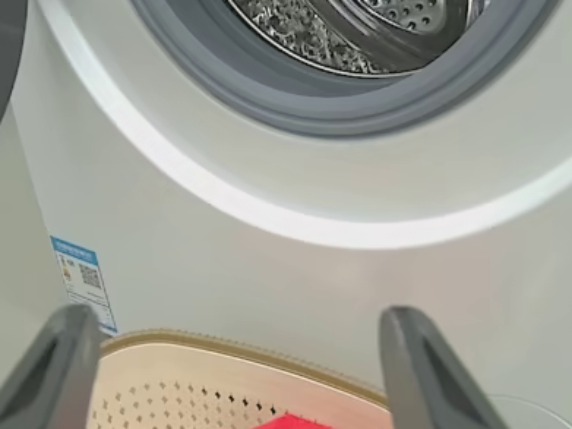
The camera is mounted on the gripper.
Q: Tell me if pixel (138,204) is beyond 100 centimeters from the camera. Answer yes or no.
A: no
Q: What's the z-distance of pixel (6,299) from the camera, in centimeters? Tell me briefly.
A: The z-distance from the camera to pixel (6,299) is 86.9 centimeters.
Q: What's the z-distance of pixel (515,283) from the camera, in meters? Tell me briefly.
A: Pixel (515,283) lies at roughly 0.471 meters from the camera.
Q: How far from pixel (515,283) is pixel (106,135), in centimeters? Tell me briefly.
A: The distance from pixel (106,135) to pixel (515,283) is 33.7 centimeters.
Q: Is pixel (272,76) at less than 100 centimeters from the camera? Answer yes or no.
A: yes
